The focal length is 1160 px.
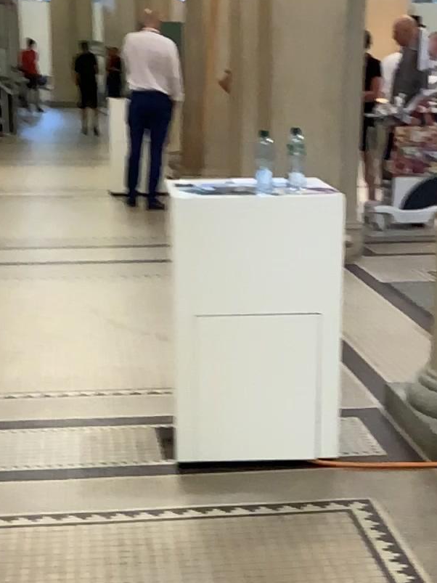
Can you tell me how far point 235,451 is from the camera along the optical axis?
13.6 ft

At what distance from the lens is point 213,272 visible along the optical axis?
13.3ft

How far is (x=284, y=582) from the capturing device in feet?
10.7

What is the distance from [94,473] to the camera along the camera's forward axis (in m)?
4.04

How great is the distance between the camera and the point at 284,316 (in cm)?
410

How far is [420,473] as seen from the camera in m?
4.13

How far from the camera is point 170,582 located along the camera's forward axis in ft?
10.7
